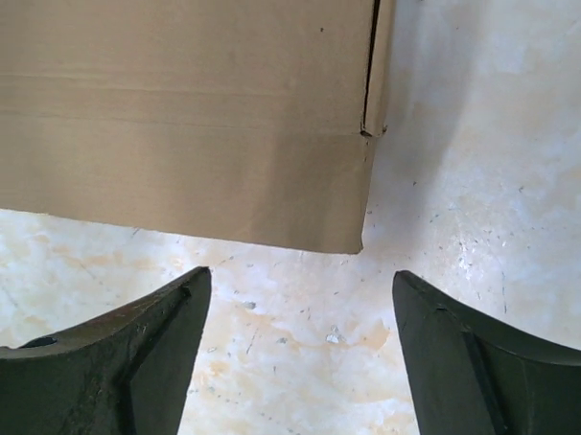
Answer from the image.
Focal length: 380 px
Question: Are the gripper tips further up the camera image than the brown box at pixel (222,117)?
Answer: No.

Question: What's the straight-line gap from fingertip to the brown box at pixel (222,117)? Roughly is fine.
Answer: Roughly 3 inches.

